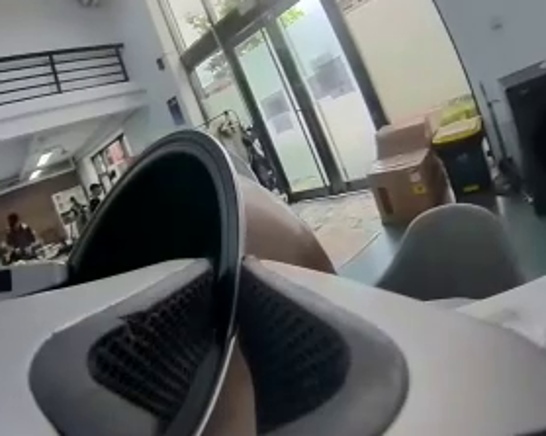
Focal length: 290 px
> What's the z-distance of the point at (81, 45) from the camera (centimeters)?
456.9 centimeters
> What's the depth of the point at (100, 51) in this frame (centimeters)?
493.9 centimeters
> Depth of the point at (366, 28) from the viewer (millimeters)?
2990 millimeters
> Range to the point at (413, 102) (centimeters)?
316.2 centimeters
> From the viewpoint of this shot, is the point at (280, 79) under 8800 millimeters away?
yes
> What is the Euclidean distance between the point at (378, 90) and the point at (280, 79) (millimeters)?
1425 millimeters
